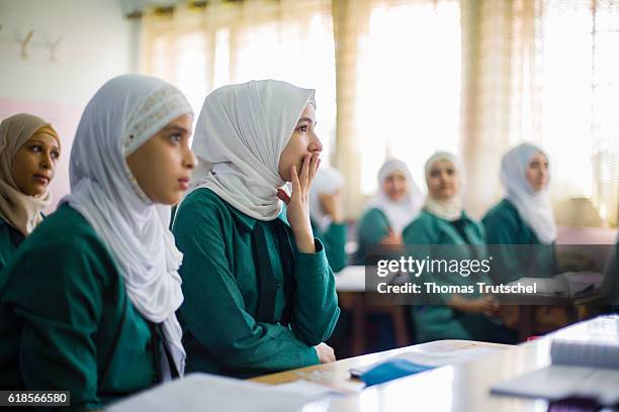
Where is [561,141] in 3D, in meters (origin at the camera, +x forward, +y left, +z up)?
(4.38, -1.51, 0.38)

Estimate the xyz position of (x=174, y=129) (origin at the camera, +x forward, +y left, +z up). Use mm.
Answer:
(1339, 247, 140)

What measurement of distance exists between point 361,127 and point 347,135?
121 millimetres

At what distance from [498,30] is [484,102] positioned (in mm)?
453

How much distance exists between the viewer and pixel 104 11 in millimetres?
5867

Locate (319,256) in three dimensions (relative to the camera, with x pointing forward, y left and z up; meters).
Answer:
(1.72, -0.02, -0.12)

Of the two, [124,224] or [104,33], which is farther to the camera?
[104,33]

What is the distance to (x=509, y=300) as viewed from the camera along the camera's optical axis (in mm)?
3744

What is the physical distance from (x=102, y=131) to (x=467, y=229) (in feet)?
9.80

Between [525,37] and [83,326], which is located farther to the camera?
[525,37]

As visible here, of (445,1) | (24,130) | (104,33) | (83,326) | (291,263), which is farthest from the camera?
(104,33)

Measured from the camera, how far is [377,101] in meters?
5.15

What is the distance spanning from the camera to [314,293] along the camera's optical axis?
1.70m

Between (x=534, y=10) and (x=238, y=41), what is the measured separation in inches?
92.8

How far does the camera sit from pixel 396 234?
4652 mm

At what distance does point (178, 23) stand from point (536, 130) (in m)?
3.14

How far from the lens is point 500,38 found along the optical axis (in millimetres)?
4605

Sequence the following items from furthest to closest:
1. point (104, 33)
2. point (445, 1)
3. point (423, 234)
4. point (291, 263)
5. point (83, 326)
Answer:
1. point (104, 33)
2. point (445, 1)
3. point (423, 234)
4. point (291, 263)
5. point (83, 326)

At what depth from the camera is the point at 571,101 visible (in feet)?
14.3

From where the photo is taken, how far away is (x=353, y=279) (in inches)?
150

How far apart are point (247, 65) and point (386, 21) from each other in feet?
4.09

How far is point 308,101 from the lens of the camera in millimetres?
1858

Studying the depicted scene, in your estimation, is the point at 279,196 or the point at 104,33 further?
the point at 104,33
